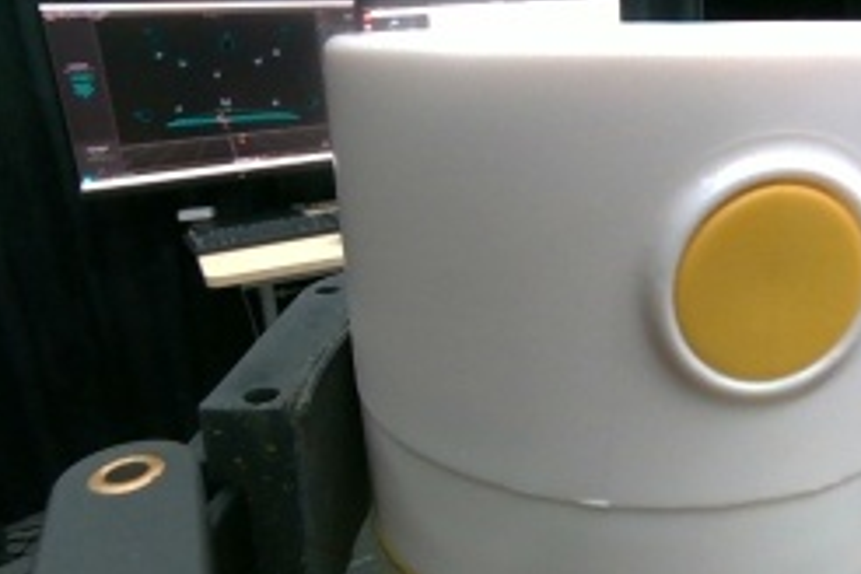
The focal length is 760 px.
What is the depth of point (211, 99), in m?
1.452
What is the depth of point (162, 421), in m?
1.766
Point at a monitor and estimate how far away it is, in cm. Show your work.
Location: (187, 75)
Endpoints: (197, 1), (201, 180)
Size in the image = sqrt((201 - 197)^2 + (180 - 1)^2) = 179 px
Physical size: about 33.2 cm
Depth = focal length * physical size / size in the image = 760 * 33.2 / 179 = 141.0 cm
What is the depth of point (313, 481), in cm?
7.0
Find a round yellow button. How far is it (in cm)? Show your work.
Location: (775, 260)
Endpoints: (697, 354), (845, 205)
Size in the image = sqrt((845 - 697)^2 + (354 - 205)^2) = 210 px
Physical size: about 1.4 cm
Depth = focal length * physical size / size in the image = 760 * 1.4 / 210 = 5.1 cm
